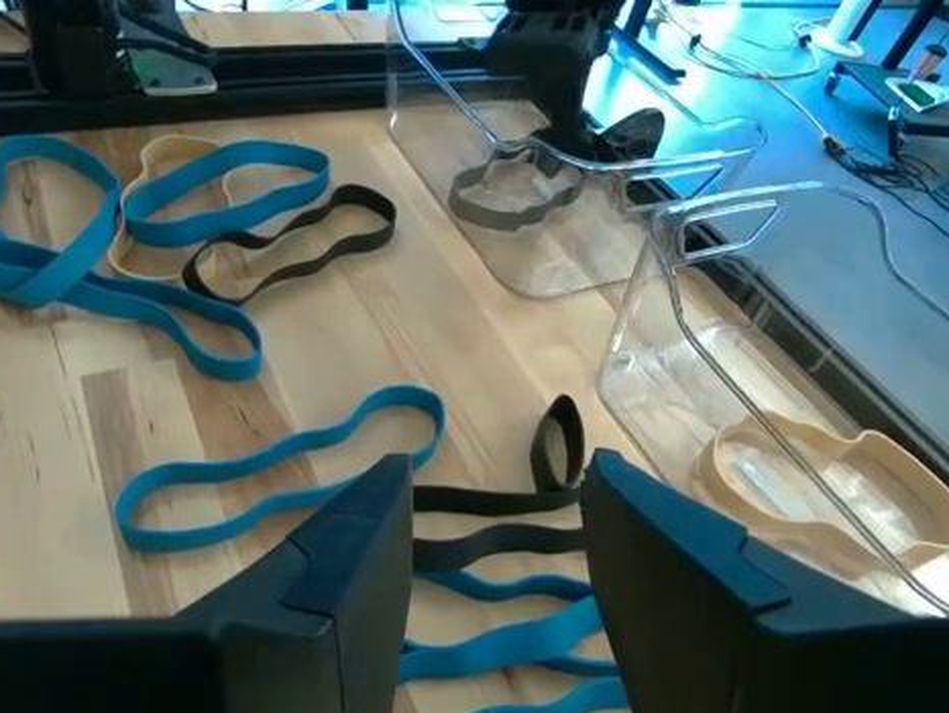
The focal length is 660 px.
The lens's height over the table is 0.272 meters.
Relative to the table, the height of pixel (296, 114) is 0.000 meters.
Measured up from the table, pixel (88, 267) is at 0.018 meters.
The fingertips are 0.182 meters off the table.
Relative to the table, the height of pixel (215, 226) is 0.020 meters.
